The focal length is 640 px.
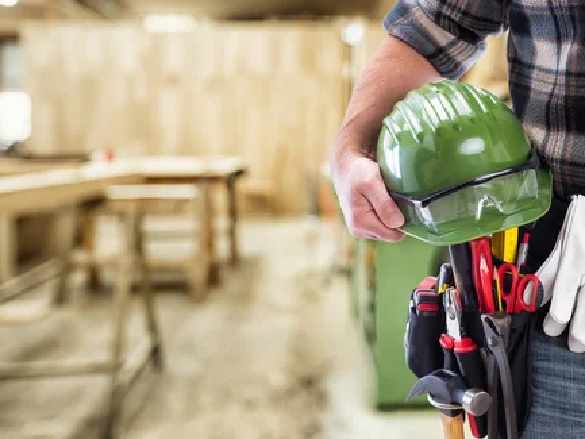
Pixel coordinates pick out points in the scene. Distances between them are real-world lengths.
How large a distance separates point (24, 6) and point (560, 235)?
13013 mm

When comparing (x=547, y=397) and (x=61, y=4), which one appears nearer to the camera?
(x=547, y=397)

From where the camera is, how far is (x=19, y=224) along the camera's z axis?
5383mm

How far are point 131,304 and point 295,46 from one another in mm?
5410

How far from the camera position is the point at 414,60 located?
822 mm

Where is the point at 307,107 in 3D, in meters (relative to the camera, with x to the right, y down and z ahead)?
(0.21, -1.57, 8.94)

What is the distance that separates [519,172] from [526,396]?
0.86 ft

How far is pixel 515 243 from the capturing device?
735 millimetres

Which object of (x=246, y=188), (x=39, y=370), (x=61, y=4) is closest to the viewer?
(x=39, y=370)

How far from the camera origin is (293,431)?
8.18ft

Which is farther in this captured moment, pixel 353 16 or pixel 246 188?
pixel 353 16

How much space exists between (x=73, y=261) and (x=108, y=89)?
4843 mm

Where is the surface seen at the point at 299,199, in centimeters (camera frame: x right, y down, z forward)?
(10, -29, 918)

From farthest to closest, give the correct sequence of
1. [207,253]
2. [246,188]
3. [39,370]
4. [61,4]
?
[61,4]
[246,188]
[207,253]
[39,370]

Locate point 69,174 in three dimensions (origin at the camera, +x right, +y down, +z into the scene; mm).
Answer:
(-979, -196, 2820)

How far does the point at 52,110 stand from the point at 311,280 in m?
5.51

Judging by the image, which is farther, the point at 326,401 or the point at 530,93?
the point at 326,401

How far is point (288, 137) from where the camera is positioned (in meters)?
9.04

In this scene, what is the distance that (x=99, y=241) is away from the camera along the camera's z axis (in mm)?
7037

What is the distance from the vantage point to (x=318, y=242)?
6.86m

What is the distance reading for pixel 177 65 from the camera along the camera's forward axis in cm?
886

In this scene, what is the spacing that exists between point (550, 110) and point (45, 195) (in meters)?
1.82

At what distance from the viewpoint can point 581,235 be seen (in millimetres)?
701
